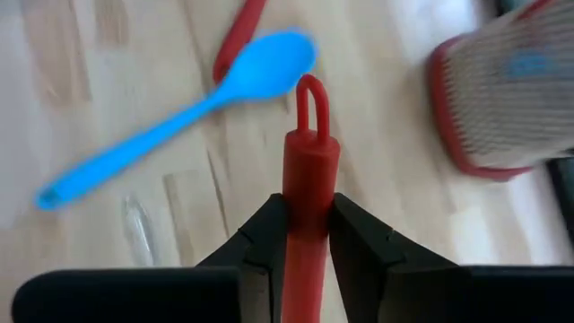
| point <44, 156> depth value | 25 cm |
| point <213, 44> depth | 29 cm |
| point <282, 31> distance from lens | 29 cm |
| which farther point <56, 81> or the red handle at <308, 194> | Point <56, 81> |
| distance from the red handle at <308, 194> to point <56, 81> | 28 cm |
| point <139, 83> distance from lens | 27 cm |
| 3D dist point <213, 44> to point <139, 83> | 8 cm |
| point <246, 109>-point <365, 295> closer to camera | Point <365, 295> |
